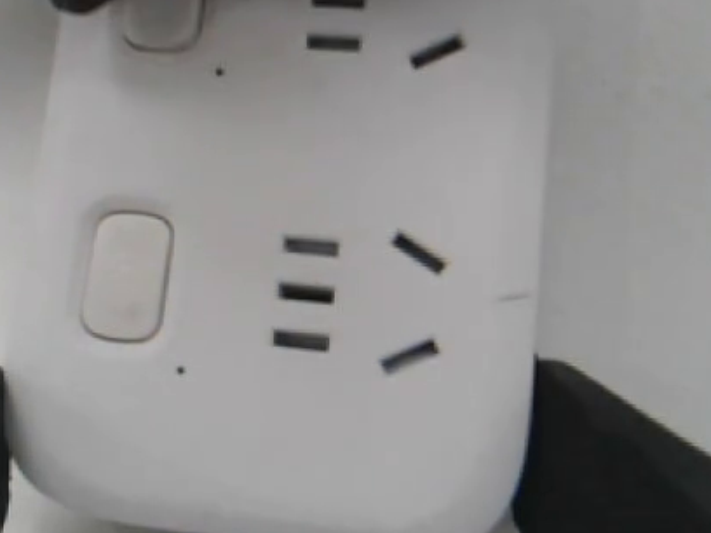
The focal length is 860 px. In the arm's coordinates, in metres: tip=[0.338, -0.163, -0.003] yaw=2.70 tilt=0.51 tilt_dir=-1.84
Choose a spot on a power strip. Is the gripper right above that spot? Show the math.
Power strip: pixel (279, 411)
Spot straight below the gripper: (268, 459)
Offset right in the image ≈ 0.002 m
Offset up in the image ≈ 0.008 m
Image right, in the arm's axes = (cos(yaw), sin(yaw)) = (cos(2.70), sin(2.70)) = (-0.904, 0.427)
Image up, in the arm's axes = (-sin(yaw), cos(yaw)) = (-0.427, -0.904)
Move = offset right × image right + offset up × image up = 0.002 × (-0.904, 0.427) + 0.008 × (-0.427, -0.904) = (-0.005, -0.006) m
Goal = tip + move = (0.338, -0.163) + (-0.005, -0.006) = (0.333, -0.169) m
Length of the move = √((-0.005)² + (-0.006)²) = 0.008 m
Lined up (within 0.02 m)? 0.008 < 0.02, so yes
